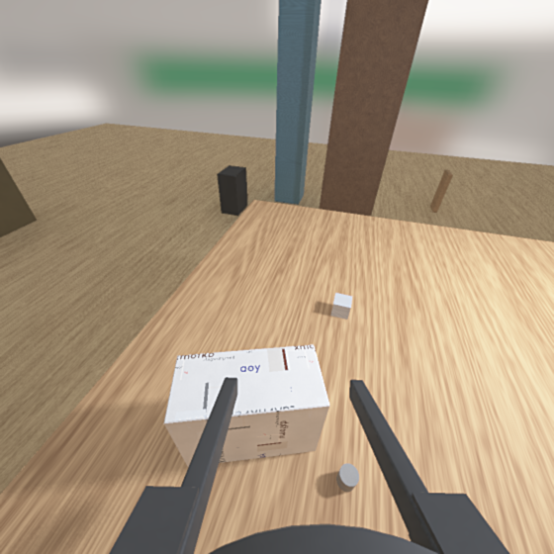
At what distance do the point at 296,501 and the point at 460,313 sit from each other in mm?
359

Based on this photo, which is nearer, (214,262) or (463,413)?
(463,413)

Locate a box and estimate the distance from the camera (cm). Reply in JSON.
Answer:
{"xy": [264, 403], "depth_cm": 20.9}

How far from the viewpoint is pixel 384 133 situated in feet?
4.555

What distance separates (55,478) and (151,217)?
219.1 centimetres

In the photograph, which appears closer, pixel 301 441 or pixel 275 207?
pixel 301 441

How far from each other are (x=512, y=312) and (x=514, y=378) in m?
0.139

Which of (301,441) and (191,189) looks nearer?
(301,441)

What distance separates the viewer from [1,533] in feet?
0.715

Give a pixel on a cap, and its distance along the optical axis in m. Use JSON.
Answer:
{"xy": [347, 477], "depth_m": 0.238}

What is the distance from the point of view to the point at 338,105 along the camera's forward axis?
53.91 inches

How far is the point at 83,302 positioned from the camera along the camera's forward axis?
4.646 feet

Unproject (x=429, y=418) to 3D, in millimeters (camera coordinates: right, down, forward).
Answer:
(169, 157, 297)

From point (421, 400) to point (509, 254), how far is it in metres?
0.442

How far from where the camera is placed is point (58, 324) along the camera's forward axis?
129.5 cm

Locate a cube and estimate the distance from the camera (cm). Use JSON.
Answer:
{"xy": [341, 306], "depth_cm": 39.5}

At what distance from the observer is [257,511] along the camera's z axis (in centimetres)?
23.3

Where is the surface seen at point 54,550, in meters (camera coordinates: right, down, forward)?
(-0.174, 0.215, 0.212)

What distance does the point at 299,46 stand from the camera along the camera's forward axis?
176.0 cm

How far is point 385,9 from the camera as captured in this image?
112.4 cm
